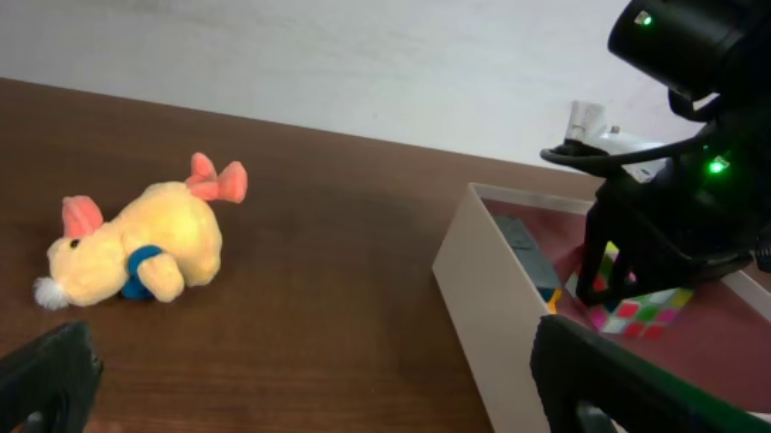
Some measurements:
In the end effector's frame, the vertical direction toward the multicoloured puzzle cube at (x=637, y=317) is down.
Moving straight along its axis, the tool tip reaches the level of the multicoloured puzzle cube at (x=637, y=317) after 21.3 cm.
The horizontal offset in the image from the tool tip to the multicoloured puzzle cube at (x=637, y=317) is 25.9 cm to the right.
